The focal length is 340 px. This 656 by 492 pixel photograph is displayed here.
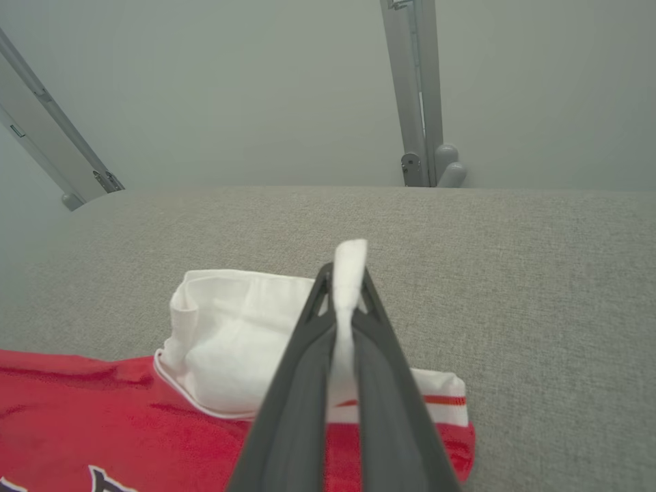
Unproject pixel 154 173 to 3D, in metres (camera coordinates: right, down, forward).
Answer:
(-0.515, -0.216, 1.005)

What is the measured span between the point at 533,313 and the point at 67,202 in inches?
49.97

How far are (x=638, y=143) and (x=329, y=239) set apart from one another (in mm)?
509

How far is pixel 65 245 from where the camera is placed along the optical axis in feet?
1.46

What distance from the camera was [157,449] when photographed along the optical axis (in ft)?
0.64

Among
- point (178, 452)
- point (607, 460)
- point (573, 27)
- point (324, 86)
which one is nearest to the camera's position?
point (607, 460)

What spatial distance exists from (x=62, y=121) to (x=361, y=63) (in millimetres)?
989

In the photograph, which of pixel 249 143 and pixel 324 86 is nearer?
pixel 324 86

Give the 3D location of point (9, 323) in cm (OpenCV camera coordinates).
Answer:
(-33.1, 8.1, 34.3)

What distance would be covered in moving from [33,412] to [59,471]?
2.16 inches

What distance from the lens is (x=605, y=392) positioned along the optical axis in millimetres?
154

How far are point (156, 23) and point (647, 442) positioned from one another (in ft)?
2.85

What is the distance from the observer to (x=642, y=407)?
0.15 metres

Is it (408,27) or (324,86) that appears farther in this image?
(324,86)

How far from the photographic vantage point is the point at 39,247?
0.47 m

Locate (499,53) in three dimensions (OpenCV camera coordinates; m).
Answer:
(0.247, -0.277, 0.477)

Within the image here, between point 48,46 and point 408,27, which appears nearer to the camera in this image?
point 408,27

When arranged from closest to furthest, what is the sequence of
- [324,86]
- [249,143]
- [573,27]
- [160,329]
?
1. [160,329]
2. [573,27]
3. [324,86]
4. [249,143]

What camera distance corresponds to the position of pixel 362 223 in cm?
30.4

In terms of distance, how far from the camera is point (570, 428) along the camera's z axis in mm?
148

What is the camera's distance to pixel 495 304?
0.20 m

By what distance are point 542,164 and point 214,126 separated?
67.3cm

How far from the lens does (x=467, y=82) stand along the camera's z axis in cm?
52.0
